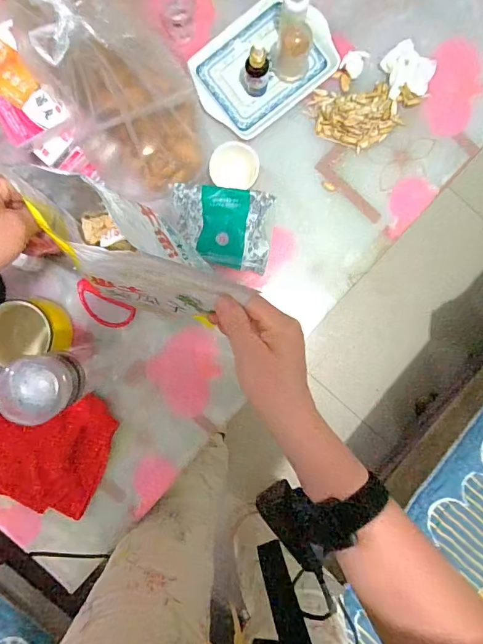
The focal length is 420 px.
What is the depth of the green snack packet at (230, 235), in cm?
54.5
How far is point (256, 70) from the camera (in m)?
0.55
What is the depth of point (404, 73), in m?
0.59
